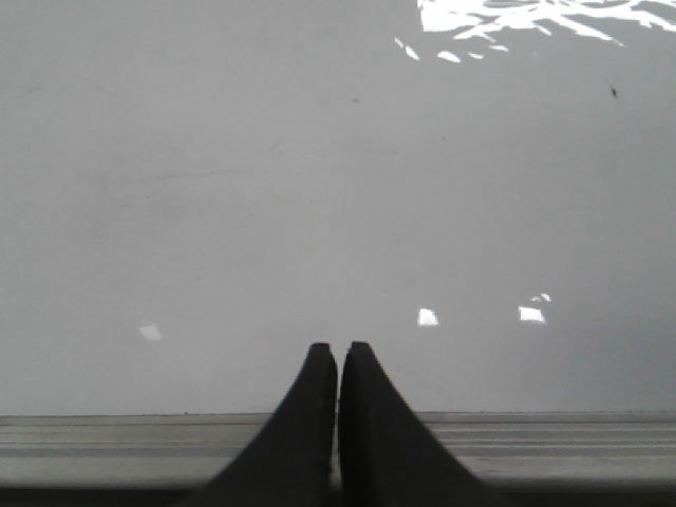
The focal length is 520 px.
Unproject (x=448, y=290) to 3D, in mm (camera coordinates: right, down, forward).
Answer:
(34, 18, 162)

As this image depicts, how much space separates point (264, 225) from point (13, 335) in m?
0.089

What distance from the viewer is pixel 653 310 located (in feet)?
0.511

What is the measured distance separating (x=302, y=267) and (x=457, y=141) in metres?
0.064

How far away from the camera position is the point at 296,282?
0.166 metres

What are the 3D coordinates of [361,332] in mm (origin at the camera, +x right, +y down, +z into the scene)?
(7, 31, 163)

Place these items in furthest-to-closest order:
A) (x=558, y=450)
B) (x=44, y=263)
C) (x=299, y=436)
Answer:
(x=44, y=263) → (x=558, y=450) → (x=299, y=436)

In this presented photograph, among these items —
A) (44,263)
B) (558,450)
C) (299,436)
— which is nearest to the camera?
(299,436)

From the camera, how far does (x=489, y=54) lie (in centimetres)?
16.6

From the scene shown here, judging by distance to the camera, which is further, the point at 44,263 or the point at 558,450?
the point at 44,263

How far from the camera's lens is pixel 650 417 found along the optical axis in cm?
15.4

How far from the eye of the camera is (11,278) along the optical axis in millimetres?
173

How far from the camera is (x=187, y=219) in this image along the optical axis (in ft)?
0.559

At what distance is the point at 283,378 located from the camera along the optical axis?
163mm

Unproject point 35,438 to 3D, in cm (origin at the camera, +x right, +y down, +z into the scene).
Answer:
(-9.3, 6.3, 16.1)

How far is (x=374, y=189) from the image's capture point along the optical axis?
166mm

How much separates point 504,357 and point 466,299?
0.020m

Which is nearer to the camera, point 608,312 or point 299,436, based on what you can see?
point 299,436

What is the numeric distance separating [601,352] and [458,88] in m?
0.091

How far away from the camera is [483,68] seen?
16.6 cm

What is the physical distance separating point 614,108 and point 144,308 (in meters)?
0.160

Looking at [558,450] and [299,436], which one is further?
[558,450]

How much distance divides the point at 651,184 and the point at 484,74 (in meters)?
0.060
